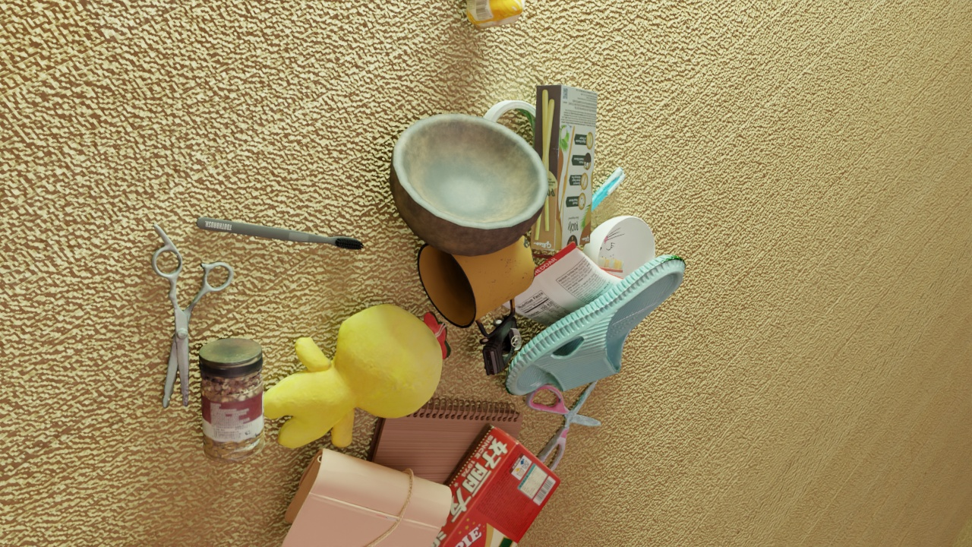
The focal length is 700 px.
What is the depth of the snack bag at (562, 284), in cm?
87.4
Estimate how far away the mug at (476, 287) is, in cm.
77.7
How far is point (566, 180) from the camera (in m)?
0.819
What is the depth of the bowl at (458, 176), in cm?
72.0
